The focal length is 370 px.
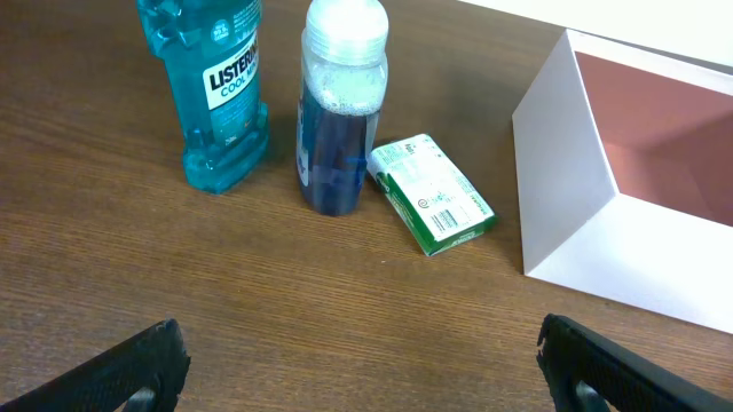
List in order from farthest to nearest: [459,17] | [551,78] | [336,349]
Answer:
[459,17]
[551,78]
[336,349]

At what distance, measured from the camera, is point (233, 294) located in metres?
0.22

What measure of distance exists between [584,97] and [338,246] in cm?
19.1

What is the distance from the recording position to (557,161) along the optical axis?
0.26 m

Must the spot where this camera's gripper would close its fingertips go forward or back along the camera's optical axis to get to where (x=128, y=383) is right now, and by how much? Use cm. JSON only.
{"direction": "back", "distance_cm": 2.2}

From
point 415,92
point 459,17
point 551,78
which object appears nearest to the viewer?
point 551,78

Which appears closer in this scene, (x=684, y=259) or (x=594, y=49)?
(x=684, y=259)

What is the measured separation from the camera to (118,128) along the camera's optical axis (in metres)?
0.28

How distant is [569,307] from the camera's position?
250 mm

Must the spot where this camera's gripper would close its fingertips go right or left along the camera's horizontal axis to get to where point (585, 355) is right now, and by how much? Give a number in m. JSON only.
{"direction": "right", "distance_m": 0.046}

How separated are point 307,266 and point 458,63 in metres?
0.31

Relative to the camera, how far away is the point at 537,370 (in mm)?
220

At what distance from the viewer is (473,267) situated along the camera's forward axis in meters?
0.26

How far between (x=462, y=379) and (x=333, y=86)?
17.5 centimetres

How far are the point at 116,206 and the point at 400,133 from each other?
222mm

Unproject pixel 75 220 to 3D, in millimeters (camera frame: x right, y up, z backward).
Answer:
(-183, -8, -228)

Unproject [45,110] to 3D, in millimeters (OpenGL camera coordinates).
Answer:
(-246, 73, -278)

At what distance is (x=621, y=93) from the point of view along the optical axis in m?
0.33

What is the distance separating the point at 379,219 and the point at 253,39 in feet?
0.46

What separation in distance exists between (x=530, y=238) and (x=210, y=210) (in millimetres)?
223

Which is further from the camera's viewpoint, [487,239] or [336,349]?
[487,239]

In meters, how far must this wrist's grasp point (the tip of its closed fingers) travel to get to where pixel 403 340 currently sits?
0.13

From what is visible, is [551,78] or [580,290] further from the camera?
[551,78]

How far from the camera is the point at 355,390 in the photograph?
0.644ft

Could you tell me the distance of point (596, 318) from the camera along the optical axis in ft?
0.81

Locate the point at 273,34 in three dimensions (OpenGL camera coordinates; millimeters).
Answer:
(-104, 184, -396)

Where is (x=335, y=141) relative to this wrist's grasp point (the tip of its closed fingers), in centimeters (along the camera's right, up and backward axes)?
(-1.9, 7.0, -11.3)
